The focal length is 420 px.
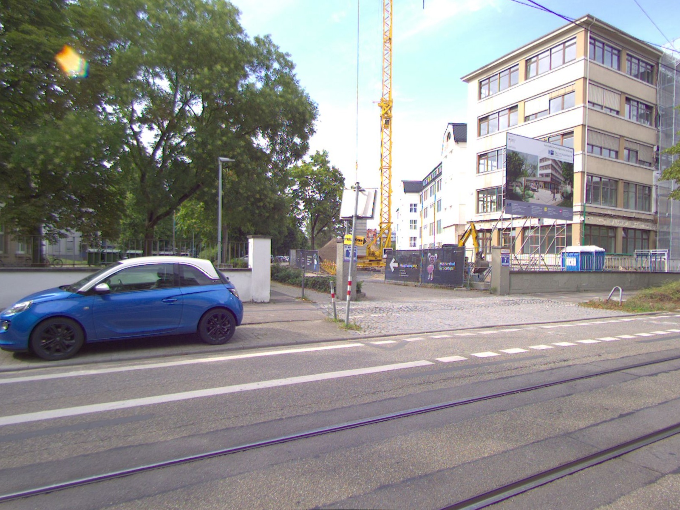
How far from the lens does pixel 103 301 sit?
6495 millimetres

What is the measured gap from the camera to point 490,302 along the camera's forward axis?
46.2ft

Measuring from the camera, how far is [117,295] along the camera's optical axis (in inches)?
261

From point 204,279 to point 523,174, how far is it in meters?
16.4

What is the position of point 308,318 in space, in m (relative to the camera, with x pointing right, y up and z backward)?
(-0.73, -1.44, -9.77)

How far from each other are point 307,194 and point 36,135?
29832 mm

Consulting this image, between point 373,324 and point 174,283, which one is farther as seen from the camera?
point 373,324

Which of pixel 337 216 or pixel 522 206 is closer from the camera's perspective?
pixel 337 216

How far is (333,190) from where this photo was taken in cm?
4105

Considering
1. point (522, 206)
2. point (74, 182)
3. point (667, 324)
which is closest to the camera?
point (667, 324)

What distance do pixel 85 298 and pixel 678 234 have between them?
5076 cm

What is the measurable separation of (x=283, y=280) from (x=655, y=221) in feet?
135

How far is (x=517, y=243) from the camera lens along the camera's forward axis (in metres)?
40.3

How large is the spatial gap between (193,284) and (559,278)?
1785 cm

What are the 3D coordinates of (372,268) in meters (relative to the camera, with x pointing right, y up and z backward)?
(3.14, -1.25, -40.41)

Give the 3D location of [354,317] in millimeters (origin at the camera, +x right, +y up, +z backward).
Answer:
(349, -1442, -9995)

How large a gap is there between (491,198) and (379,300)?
3951 centimetres

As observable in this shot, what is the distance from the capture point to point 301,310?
1089 cm

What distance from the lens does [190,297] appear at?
280 inches

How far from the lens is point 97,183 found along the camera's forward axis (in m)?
17.8

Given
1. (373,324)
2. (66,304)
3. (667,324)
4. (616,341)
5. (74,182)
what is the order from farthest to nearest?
(74,182)
(667,324)
(373,324)
(616,341)
(66,304)

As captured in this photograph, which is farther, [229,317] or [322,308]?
[322,308]

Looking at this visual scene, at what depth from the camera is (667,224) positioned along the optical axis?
39.4 m
